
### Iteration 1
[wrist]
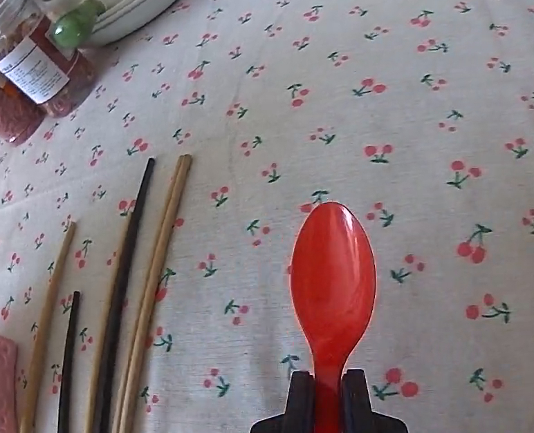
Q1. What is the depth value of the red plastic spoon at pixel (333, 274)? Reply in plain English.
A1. About 12.1 centimetres from the camera.

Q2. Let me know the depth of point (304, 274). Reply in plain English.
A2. Maybe 12.5 centimetres.


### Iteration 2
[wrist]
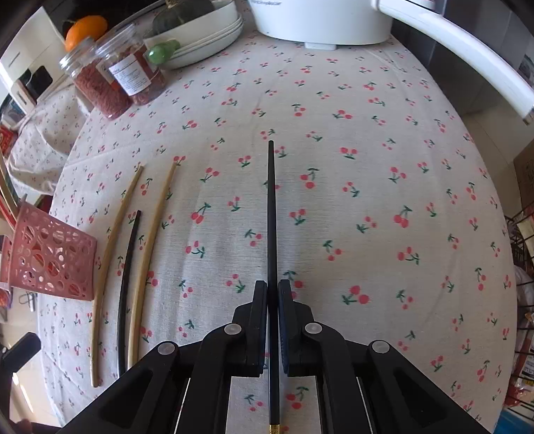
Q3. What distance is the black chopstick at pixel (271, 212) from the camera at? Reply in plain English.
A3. Somewhere near 14.4 centimetres.

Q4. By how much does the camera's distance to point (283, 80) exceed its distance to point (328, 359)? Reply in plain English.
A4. Point (283, 80) is 14.7 centimetres farther back.

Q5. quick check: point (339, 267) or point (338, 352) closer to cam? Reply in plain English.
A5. Point (338, 352) is the nearer one.

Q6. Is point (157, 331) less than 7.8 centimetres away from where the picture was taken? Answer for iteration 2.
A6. no

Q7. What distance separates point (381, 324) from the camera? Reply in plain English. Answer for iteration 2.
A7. About 10.9 centimetres from the camera.

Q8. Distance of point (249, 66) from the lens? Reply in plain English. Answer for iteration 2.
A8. Around 22.4 centimetres.

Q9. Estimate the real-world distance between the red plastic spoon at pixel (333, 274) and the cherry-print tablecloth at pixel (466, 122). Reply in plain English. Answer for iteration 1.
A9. ~11.9 centimetres

